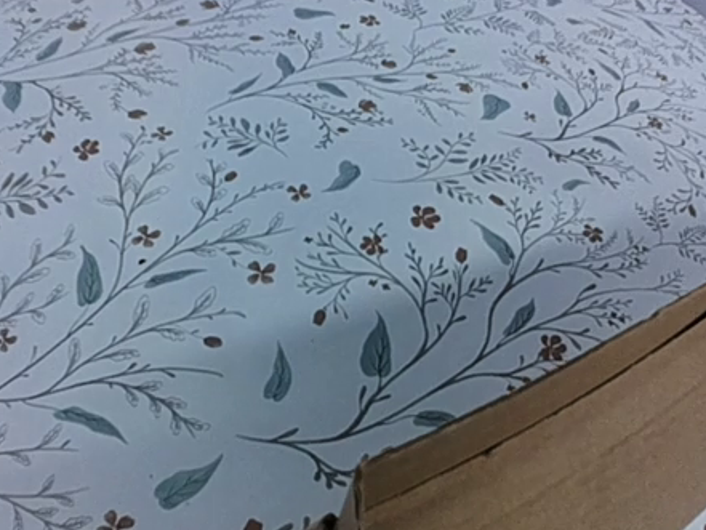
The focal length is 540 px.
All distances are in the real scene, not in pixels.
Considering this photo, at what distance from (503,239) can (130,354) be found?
19.9cm

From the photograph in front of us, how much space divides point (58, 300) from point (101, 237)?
4.0 cm

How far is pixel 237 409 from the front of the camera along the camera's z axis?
0.22 m

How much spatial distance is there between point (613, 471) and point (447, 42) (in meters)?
0.35

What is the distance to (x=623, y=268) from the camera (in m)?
0.29

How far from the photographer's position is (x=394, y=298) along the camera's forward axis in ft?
0.85

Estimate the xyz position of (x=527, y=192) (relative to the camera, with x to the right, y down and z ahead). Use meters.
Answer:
(0.104, -0.044, 0.314)

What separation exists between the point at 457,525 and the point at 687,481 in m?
0.07

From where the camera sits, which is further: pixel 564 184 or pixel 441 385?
pixel 564 184

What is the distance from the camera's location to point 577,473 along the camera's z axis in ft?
0.40

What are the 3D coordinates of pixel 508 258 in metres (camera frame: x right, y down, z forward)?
(0.083, -0.004, 0.282)

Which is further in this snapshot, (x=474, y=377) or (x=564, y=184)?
(x=564, y=184)

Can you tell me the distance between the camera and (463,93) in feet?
1.19

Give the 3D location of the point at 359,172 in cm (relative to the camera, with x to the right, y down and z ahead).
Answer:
(0.4, -5.2, 30.3)

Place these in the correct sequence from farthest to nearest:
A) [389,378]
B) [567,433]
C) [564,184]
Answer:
[564,184]
[389,378]
[567,433]

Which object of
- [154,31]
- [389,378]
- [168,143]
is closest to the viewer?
[389,378]

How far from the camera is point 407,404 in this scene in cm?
22.9

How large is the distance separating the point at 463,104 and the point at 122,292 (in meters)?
0.25

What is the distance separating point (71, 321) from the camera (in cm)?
22.8

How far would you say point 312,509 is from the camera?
198mm

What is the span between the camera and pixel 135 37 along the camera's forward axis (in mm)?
356

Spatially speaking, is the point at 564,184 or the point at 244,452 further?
the point at 564,184

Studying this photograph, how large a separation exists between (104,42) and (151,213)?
17.7 cm
